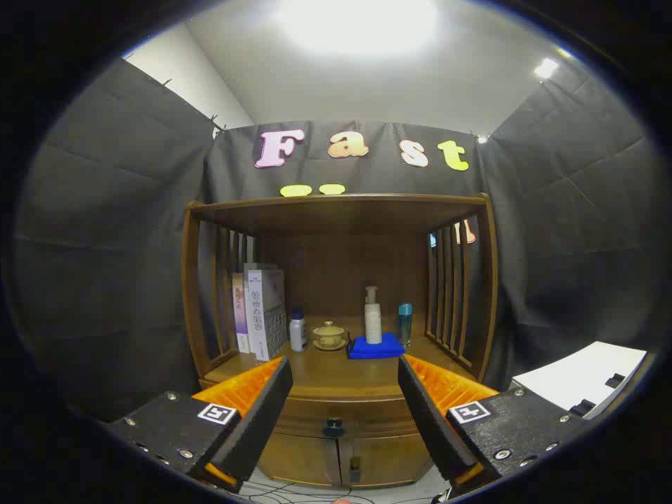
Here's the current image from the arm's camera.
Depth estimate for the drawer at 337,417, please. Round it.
31 cm.

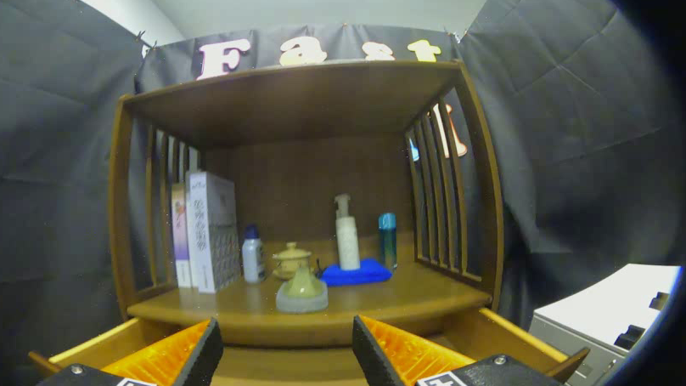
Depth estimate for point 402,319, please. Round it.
31 cm.

